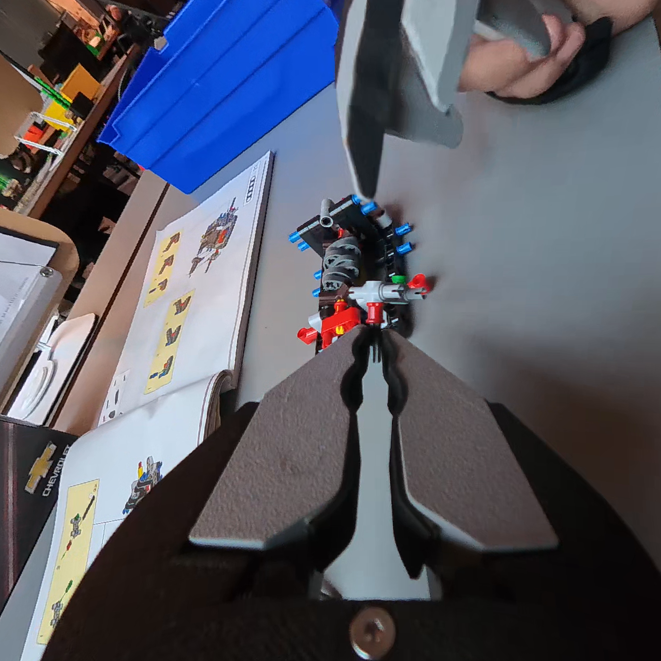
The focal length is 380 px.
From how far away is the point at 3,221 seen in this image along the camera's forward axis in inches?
20.26

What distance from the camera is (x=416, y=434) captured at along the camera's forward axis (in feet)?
0.27

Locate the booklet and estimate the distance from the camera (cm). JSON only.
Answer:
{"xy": [199, 287], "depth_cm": 37.7}

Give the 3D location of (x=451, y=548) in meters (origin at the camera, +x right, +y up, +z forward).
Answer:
(0.021, -0.038, 0.061)

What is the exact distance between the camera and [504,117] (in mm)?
225

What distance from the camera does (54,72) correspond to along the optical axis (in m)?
3.71

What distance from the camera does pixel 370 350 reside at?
0.490ft

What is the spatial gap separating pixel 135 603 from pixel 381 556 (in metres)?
0.12

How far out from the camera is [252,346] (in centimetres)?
28.4

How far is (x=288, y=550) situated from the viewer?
63 mm

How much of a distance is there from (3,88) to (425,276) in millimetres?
2191

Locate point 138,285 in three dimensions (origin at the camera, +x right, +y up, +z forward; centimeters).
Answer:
(-23.0, 5.1, 51.2)

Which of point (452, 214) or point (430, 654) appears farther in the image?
point (452, 214)

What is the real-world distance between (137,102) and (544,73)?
41.0 centimetres

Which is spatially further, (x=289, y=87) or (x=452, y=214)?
(x=289, y=87)

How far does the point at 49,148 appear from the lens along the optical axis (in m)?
1.75

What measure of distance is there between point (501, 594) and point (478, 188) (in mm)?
207

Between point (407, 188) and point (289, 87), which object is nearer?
point (407, 188)
